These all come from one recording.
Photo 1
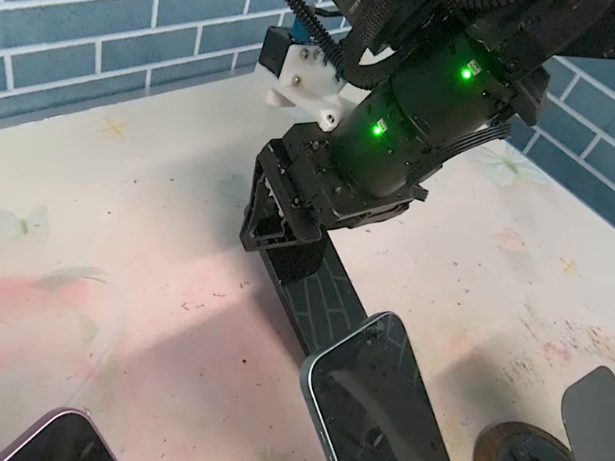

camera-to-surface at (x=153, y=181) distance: 19.3 inches
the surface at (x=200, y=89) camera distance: 23.8 inches
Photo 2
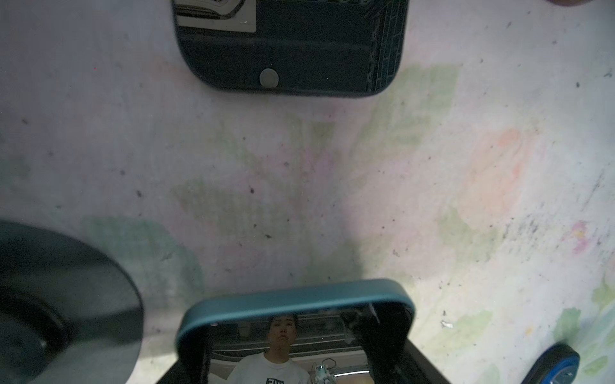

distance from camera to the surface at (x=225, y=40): 2.5 inches
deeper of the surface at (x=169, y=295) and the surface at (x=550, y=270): the surface at (x=550, y=270)
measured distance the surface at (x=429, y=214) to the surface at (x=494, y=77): 2.4 inches
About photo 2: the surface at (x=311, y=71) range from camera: 2.8 inches
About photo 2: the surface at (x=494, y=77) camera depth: 3.7 inches
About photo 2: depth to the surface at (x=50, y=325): 3.1 inches
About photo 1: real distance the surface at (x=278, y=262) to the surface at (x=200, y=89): 10.9 inches
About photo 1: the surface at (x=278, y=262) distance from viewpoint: 16.3 inches
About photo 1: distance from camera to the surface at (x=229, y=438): 13.8 inches
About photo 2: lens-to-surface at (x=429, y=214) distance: 4.2 inches
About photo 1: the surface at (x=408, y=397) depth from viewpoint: 11.1 inches
